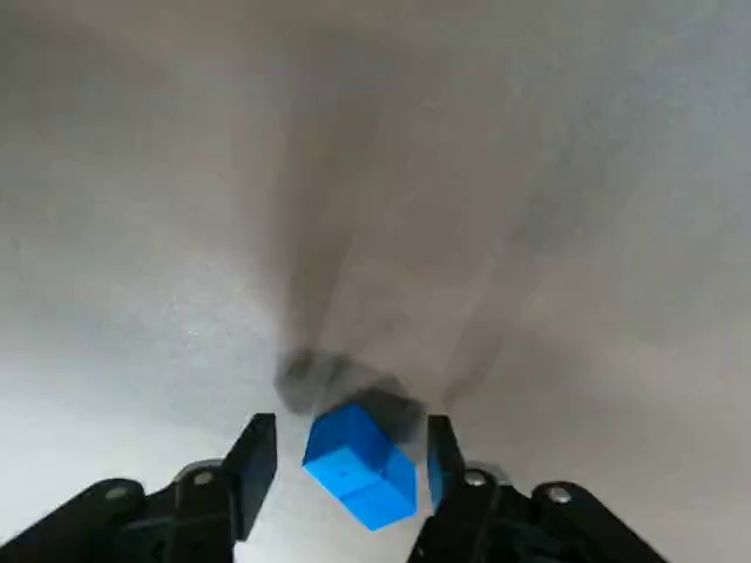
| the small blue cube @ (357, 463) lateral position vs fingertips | 0.2 centimetres right |
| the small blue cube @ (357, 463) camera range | 14.2 centimetres |
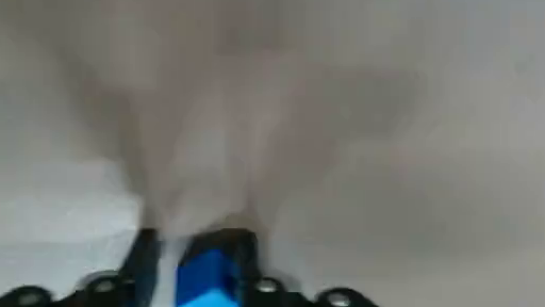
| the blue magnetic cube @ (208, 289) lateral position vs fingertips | 0.4 centimetres right |
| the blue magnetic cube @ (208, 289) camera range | 13.4 centimetres |
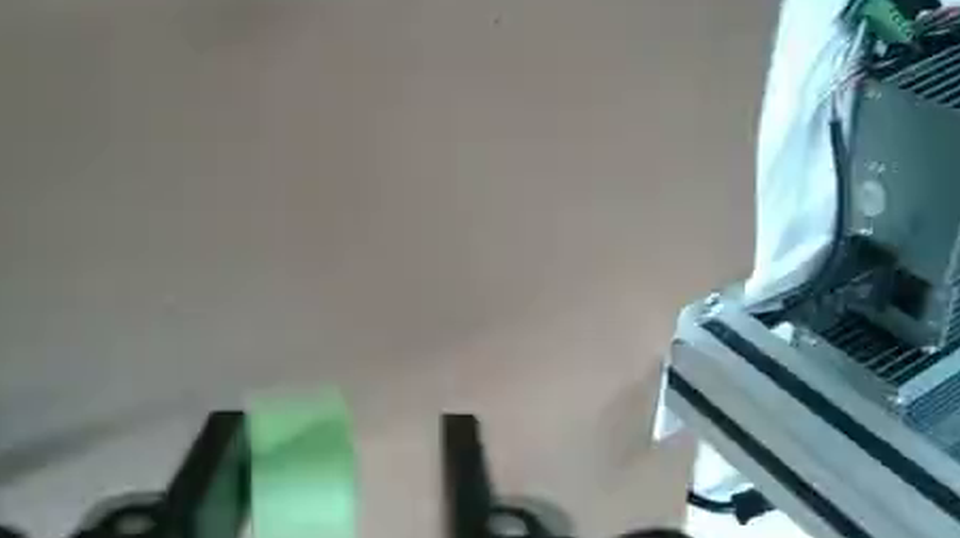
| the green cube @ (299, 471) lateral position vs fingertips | 0.9 centimetres left |
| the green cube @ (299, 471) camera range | 15.7 centimetres |
